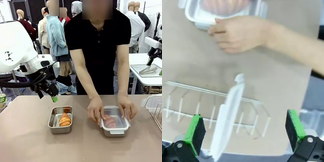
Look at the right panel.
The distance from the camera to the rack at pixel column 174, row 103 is 0.409 meters.
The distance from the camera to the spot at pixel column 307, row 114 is 1.420 meters.
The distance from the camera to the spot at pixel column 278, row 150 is 0.505 meters.
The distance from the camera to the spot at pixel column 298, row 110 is 0.493 meters.
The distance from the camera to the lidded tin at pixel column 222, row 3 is 0.349 meters.
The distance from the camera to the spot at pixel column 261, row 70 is 0.444 meters.
